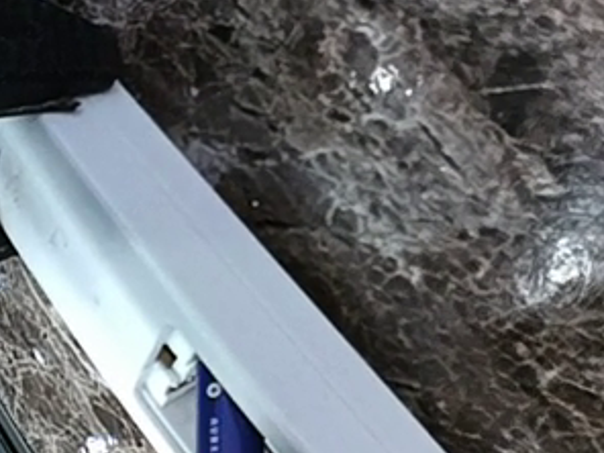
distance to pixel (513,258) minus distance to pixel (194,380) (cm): -2.0
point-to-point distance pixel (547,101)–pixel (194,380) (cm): 6.6
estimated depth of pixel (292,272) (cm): 11.1
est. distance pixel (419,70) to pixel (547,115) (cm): 1.8
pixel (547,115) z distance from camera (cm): 7.9
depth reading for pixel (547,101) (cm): 7.9
